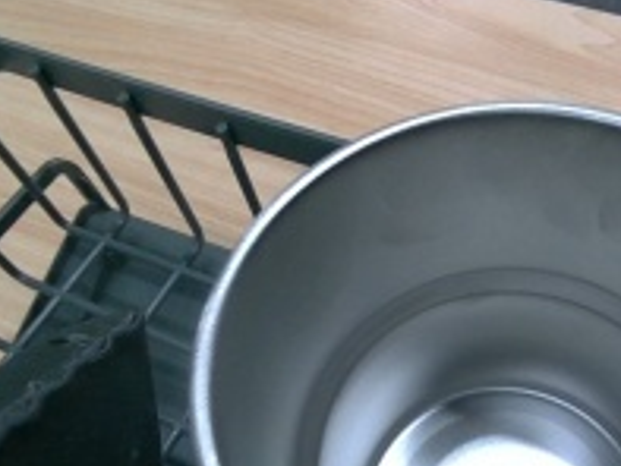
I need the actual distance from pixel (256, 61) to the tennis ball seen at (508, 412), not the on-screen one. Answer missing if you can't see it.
missing
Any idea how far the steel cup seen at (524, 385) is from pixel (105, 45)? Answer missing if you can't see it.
Around 30.0 cm, point to point.
